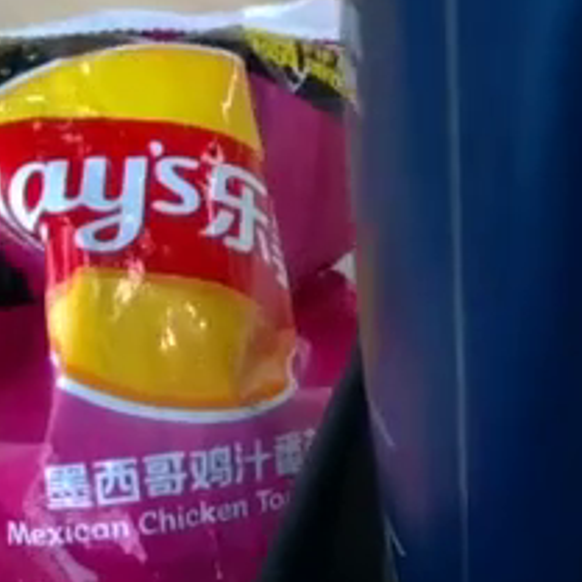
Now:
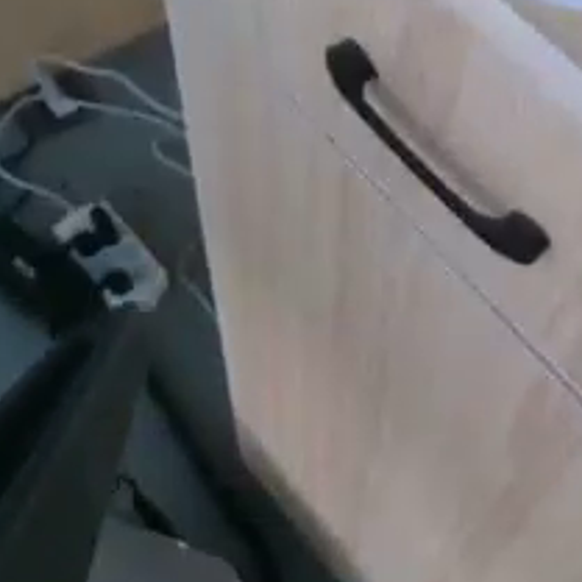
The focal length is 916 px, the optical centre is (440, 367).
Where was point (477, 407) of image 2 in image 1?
out of view
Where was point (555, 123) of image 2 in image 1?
out of view
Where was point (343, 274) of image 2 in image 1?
out of view
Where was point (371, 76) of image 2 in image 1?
out of view
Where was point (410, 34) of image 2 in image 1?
out of view
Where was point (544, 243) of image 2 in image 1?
out of view
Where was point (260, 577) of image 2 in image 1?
out of view
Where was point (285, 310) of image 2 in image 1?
out of view
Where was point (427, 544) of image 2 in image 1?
out of view
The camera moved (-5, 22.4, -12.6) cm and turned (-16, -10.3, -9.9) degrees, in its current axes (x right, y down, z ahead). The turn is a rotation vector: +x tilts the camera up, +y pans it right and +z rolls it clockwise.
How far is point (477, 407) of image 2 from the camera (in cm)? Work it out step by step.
Same point in image 1: out of view, so can't triangulate
Depth by eye ~ 49.0 cm
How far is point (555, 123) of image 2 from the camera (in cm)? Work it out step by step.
Same point in image 1: out of view, so can't triangulate
Depth by eye ~ 30.0 cm
